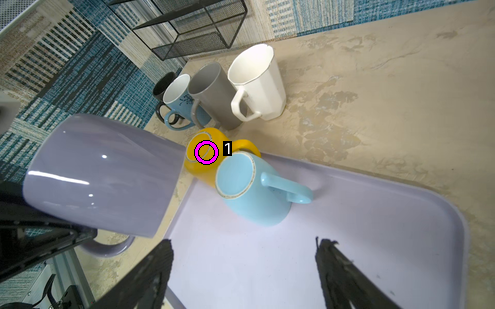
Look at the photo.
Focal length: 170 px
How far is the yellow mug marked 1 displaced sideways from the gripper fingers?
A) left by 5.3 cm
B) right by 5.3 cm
A) left by 5.3 cm

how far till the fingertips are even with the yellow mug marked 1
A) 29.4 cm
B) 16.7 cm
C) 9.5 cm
B) 16.7 cm

